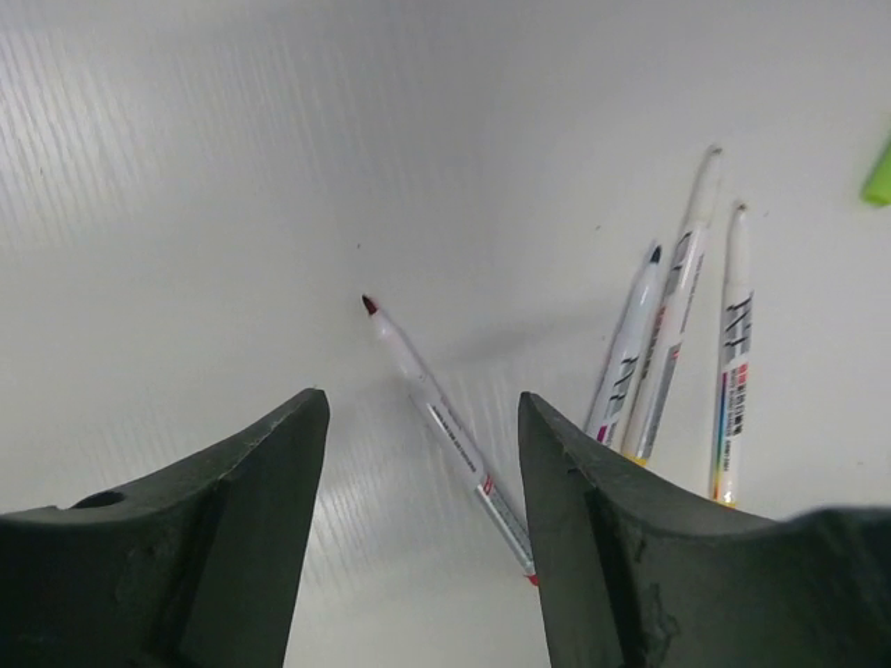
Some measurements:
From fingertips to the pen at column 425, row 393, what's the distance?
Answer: 2.0 inches.
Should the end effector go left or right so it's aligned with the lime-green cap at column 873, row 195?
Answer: Right.
